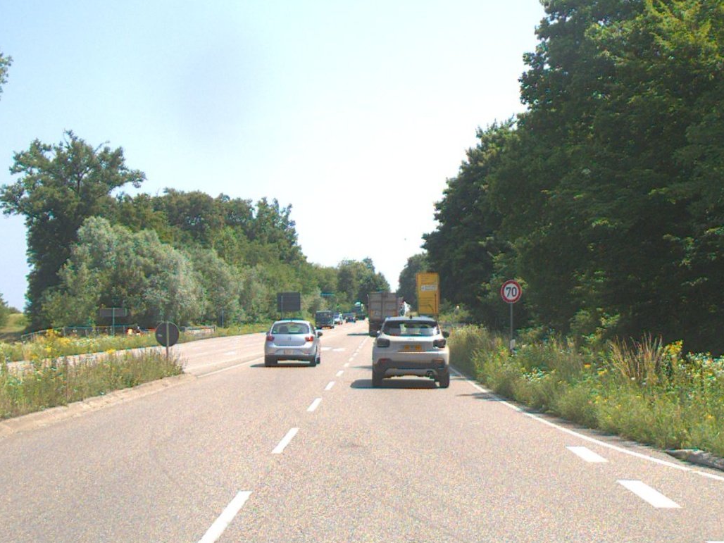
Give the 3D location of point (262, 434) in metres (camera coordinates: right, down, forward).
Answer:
(-1.34, 2.09, 15.34)

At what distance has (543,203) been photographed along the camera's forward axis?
35074 mm

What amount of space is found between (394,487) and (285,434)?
16.5 feet

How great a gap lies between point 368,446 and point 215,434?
2414 mm

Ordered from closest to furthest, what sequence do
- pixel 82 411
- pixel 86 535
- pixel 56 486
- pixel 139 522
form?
pixel 86 535
pixel 139 522
pixel 56 486
pixel 82 411

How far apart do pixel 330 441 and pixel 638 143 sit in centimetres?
2004

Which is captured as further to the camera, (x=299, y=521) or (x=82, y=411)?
(x=82, y=411)

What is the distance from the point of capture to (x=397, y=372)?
80.9 feet

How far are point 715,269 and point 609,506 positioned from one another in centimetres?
2020

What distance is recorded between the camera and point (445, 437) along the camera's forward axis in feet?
49.6

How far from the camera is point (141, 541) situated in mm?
7964

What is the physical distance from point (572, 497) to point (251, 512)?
2.93 meters

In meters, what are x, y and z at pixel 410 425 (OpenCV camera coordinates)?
(0.72, 2.17, 16.77)

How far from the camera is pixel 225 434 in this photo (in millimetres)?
15251

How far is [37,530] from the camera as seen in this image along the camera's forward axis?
8.24 m

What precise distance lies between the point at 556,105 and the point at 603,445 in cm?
2400

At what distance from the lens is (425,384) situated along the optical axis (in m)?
27.2

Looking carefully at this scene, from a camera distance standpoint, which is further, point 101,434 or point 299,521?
point 101,434

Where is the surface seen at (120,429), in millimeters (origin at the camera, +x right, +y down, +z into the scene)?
(-3346, 2081, 15862)

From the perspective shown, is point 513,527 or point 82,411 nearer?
point 513,527

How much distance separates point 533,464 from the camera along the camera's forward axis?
485 inches

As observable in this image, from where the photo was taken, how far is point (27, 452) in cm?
1314

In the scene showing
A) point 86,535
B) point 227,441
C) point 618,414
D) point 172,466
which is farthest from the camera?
point 618,414
